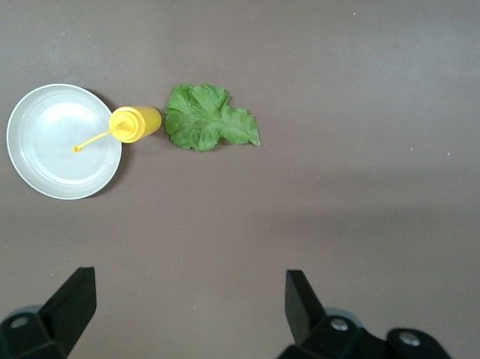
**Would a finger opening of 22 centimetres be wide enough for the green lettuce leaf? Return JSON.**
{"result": true}

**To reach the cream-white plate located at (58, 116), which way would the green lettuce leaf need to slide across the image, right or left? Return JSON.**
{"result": "left"}

